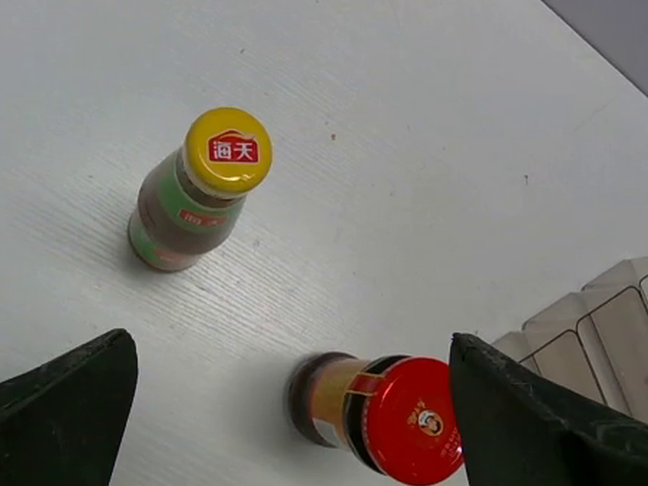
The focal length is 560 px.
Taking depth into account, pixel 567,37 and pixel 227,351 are 441 millimetres apart.
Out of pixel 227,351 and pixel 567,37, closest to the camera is pixel 227,351.
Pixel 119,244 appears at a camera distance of 370 millimetres.
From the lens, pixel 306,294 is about 415 millimetres away.
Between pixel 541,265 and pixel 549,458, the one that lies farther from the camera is pixel 541,265.
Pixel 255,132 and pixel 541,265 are 368 millimetres apart.
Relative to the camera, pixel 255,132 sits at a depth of 216 millimetres.
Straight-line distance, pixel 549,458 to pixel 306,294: 335 millimetres.
